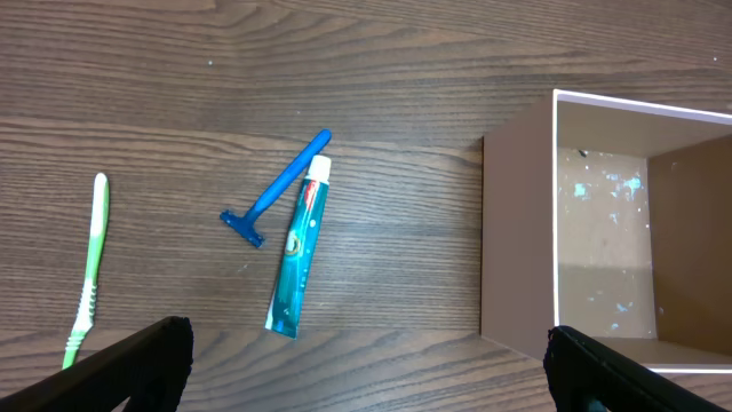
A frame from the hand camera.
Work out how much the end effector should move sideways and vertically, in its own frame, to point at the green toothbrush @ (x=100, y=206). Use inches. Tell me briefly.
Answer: Go 8.1 in left and 2.1 in down.
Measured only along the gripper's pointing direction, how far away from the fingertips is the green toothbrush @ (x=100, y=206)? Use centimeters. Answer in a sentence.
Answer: Counting only the direction the gripper points, the green toothbrush @ (x=100, y=206) is ahead of the jaw tips by 18.3 cm.
